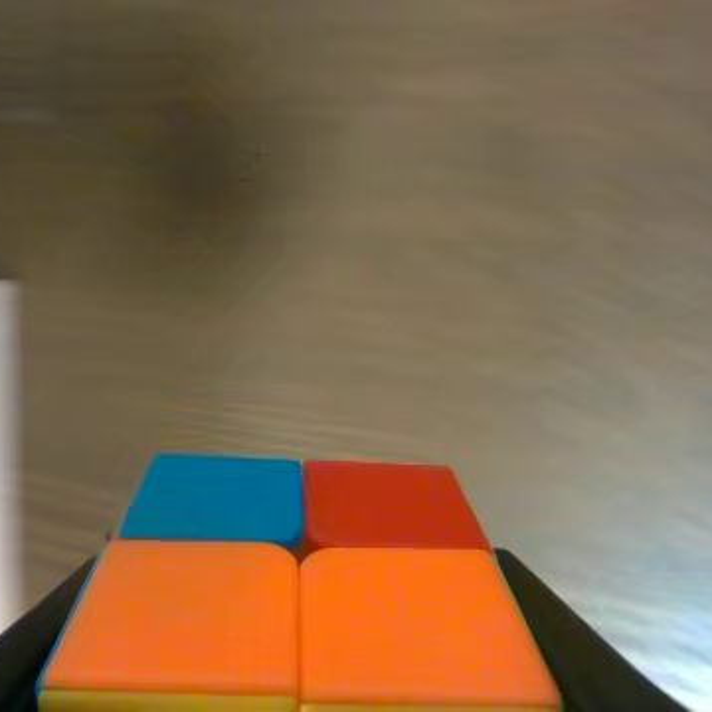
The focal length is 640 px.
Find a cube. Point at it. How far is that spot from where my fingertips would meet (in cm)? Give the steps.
Where the fingertips would meet: pixel (279, 589), depth ≈ 9.5 cm
Cube: pixel (416, 639), depth ≈ 6.9 cm
Forward = object depth − fingertip depth = 6.9 − 9.5 = -2.6 cm
Right of the fingertips ≈ 1.5 cm
Down from the fingertips ≈ -0.4 cm
Distance = √(forward² + right² + down²) = √((-2.6)² + 1.5² + (-0.4)²) = 3.0 cm
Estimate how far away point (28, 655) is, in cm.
6.5
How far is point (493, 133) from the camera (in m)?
0.192
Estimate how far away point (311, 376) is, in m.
0.217
